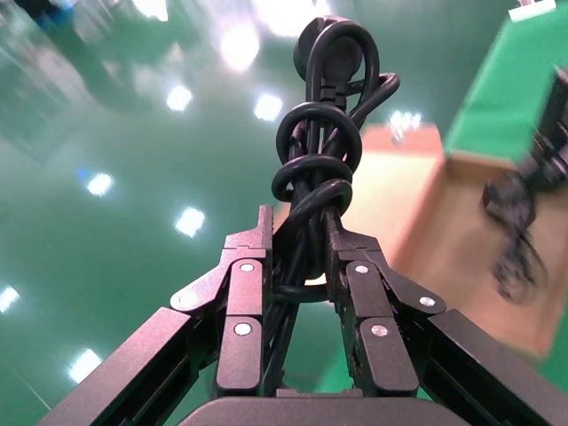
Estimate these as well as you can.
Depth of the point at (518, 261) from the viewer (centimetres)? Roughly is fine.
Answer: 47cm, roughly.
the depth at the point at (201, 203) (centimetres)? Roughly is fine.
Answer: That's 72cm.
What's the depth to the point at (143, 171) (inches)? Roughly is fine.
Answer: The depth is 32in.
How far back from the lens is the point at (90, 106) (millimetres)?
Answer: Maybe 1048mm.
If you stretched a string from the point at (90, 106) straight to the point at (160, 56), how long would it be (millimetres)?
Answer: The distance is about 234mm.
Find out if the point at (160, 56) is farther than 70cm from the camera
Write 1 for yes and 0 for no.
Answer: 1
